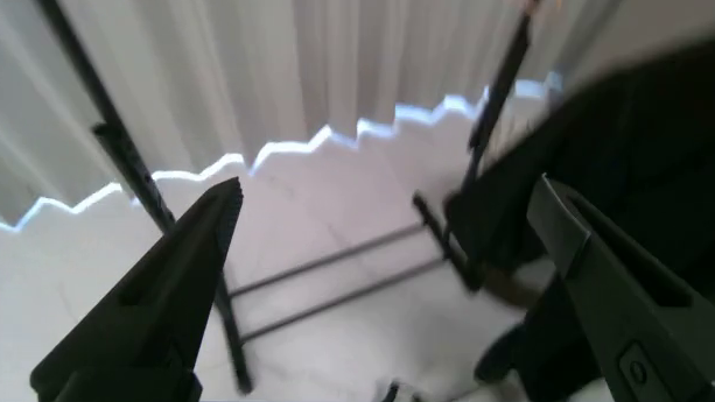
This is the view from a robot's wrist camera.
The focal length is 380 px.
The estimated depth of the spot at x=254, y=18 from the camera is 41.4 inches.
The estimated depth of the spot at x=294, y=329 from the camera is 42.2 inches.
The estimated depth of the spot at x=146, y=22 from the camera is 37.0 inches.
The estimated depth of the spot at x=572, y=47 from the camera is 63.9 inches.
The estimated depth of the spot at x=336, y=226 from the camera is 50.7 inches.
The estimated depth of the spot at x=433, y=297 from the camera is 45.7 inches.
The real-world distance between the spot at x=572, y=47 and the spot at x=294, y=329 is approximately 63.3 inches.
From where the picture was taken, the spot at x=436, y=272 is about 47.8 inches away.
